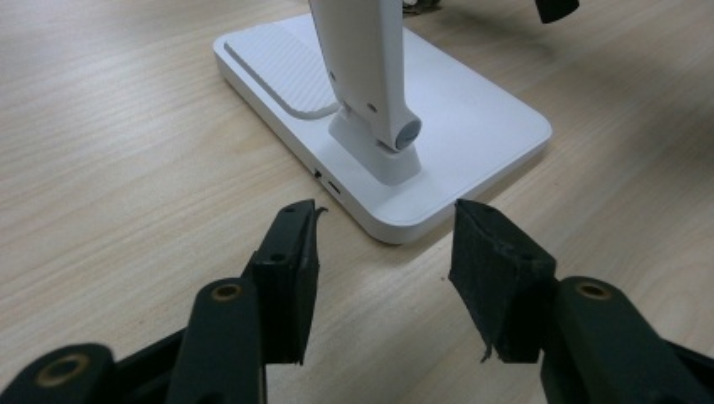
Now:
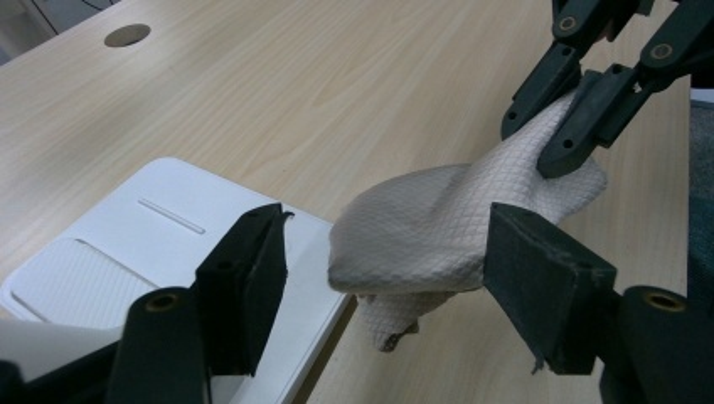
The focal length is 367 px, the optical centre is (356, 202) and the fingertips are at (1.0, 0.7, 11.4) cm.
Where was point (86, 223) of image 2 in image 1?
[297, 22]
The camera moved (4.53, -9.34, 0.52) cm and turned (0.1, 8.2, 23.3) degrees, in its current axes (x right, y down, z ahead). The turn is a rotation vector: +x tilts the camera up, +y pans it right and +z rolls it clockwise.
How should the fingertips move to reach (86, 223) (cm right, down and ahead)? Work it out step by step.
In image 1: (297, 22)
Lens distortion: small
Without the rotation = (297, 22) rotated by (-0.1, -8.2, -23.3) degrees = (172, 65)
Disparity in y = 65 - 223 = -158 px
Pixels from centre = 65 - 202 = -137 px
Depth = (focal length * move down - pixels from centre * move ahead) / disparity = (367 * (-9.34) - (-137) * 0.52) / (-158) = (-3427.78 - (-71.24)) / (-158) = -3356.54 / (-158) = 21.2 cm
Right of the camera ≈ -15.8 cm
Down from the camera ≈ 1.2 cm
From the fingertips = (right, down, depth) - fingertips = (-15.8, 1.2, 21.2) - (1.0, 0.7, 11.4) = (-16.8, 0.5, 9.8) cm
Would the fingertips close on that exact spot? no
